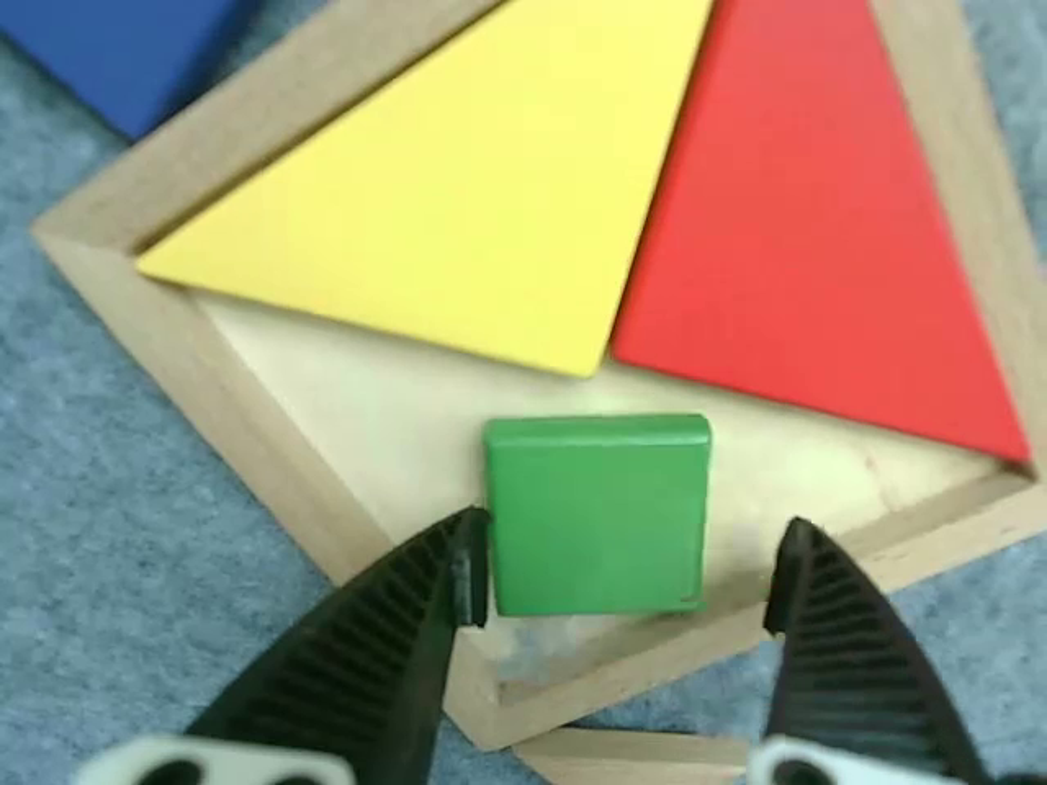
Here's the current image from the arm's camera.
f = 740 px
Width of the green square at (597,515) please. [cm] Around 3.4 centimetres
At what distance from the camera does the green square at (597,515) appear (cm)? Around 11.8 centimetres
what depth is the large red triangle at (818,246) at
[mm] Around 102 millimetres
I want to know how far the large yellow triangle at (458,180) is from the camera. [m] Around 0.099 metres
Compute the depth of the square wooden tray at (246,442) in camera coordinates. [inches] Around 4.7 inches
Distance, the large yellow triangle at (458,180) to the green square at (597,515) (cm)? Around 5.6 centimetres
